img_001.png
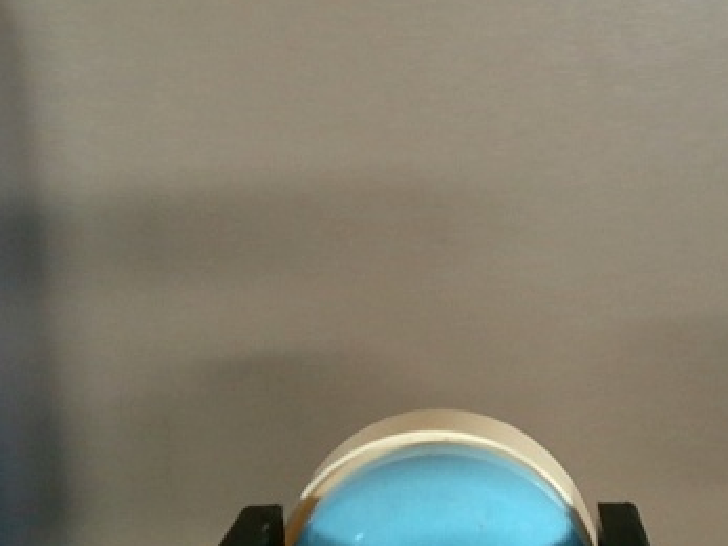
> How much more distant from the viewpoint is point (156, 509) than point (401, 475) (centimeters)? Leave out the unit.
17.0
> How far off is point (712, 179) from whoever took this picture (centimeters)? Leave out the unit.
26.6
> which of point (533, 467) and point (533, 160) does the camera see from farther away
point (533, 160)
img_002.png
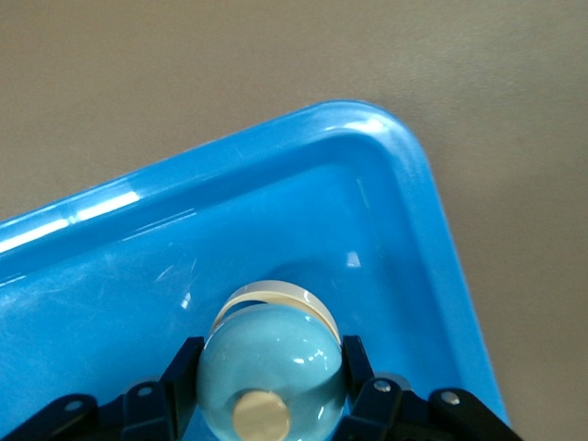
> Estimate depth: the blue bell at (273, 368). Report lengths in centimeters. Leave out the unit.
11.7
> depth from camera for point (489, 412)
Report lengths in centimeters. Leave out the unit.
9.8
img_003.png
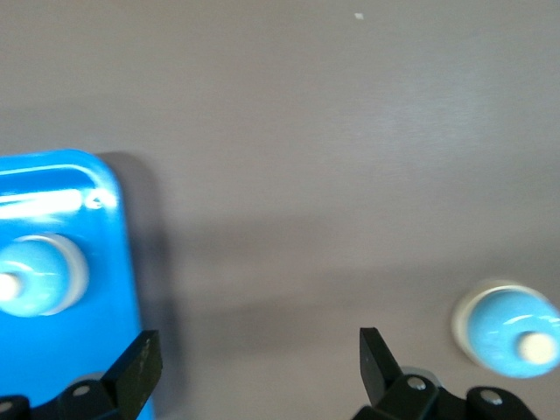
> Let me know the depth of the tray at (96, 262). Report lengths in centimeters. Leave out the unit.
27.2
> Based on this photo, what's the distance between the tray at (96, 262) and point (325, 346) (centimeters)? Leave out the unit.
19.5
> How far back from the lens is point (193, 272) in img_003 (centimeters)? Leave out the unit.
26.8
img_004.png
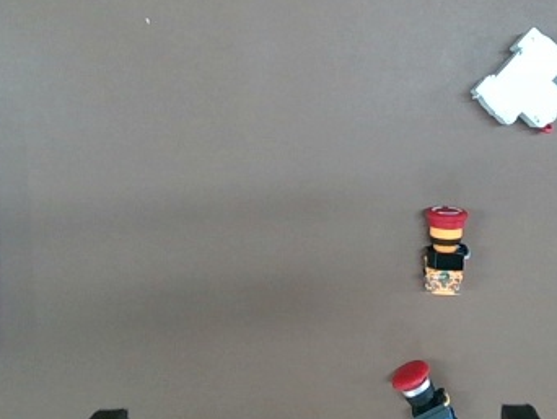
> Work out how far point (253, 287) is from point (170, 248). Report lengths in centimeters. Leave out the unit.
8.8
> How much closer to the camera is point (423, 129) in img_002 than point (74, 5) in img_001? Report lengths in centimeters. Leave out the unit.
10.7
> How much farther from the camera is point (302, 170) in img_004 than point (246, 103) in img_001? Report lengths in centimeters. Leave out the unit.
31.3
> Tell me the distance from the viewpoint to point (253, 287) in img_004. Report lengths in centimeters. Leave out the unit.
61.8
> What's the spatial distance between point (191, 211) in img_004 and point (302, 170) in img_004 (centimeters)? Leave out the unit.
11.3
